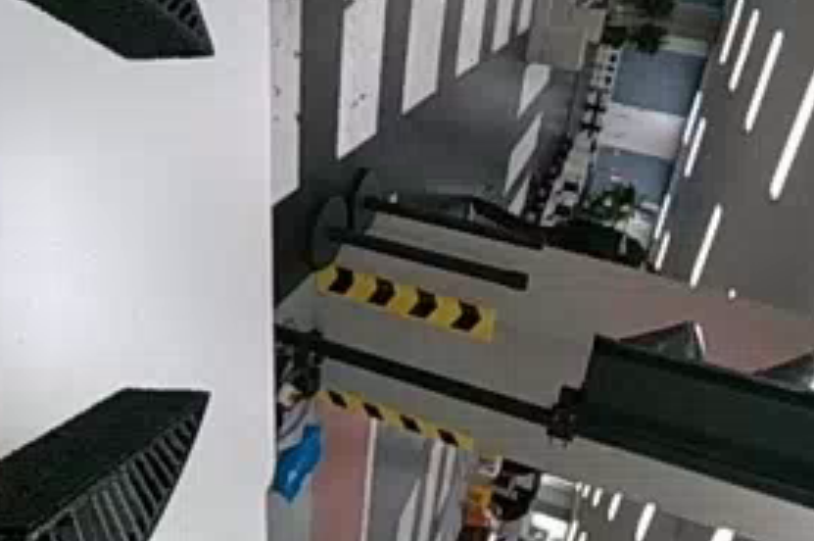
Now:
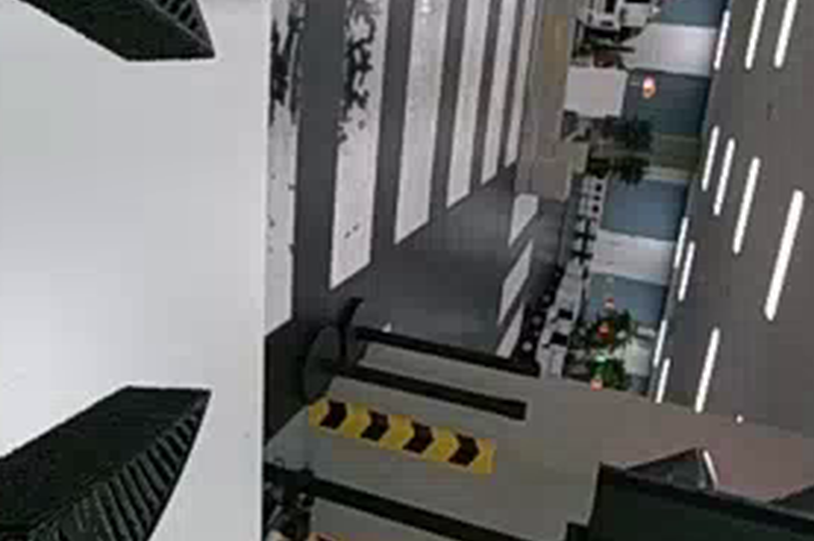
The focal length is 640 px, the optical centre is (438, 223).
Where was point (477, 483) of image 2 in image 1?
[477, 347]
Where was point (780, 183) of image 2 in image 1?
[801, 60]
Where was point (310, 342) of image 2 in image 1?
[317, 212]
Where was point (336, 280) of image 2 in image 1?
[343, 151]
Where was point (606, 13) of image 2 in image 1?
out of view
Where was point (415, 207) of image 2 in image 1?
[423, 76]
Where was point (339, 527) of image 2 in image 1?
[347, 383]
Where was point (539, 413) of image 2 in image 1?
[539, 284]
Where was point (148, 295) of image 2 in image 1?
[155, 178]
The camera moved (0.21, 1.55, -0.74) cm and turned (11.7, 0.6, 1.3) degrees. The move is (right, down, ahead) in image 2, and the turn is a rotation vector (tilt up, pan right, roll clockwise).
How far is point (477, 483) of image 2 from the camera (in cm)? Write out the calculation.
Match in image 1: (477, 347)
Lens distortion: small
Corrected for the turn = (477, 347) rotated by (-11.7, -0.6, -1.3) degrees = (477, 489)
Shift in y = 489 - 483 = 6 px, too small to triangulate
Depth ≈ 254.0 cm
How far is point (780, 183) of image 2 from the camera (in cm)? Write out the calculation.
Match in image 1: (801, 60)
Lens distortion: small
Corrected for the turn = (801, 60) rotated by (-11.7, -0.6, -1.3) degrees = (779, 187)
Shift in y = 187 - 183 = 4 px, too small to triangulate
Depth ≈ 668.2 cm
